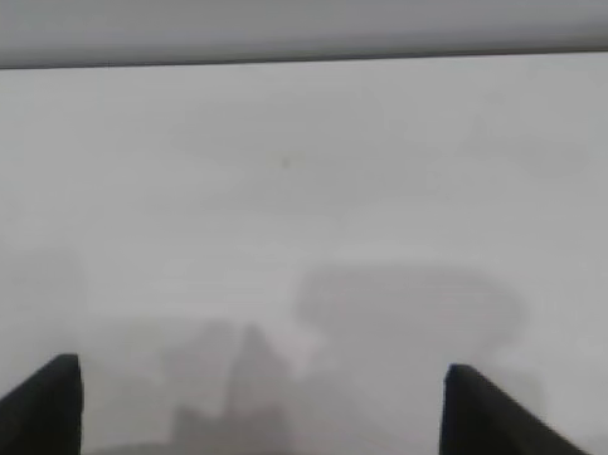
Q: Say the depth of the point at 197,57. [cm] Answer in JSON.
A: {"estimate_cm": 37.4}
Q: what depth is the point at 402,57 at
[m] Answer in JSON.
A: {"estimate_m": 0.356}
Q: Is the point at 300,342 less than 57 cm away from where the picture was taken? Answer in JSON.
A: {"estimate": true}
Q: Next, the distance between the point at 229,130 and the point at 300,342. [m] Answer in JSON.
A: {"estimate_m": 0.117}
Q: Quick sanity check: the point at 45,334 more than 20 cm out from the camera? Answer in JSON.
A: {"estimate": true}
